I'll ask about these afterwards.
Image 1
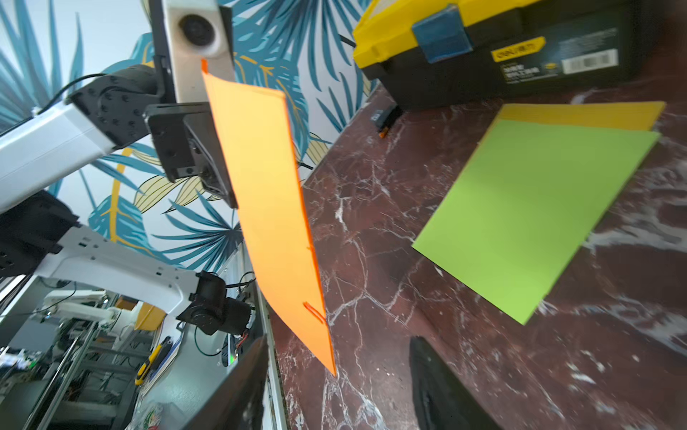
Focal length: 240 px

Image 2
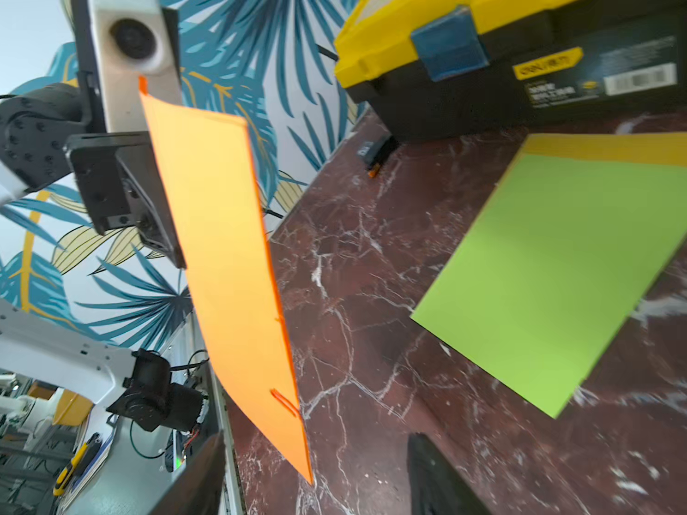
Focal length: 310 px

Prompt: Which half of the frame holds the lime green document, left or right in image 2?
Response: Right.

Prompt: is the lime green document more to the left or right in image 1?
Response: Right.

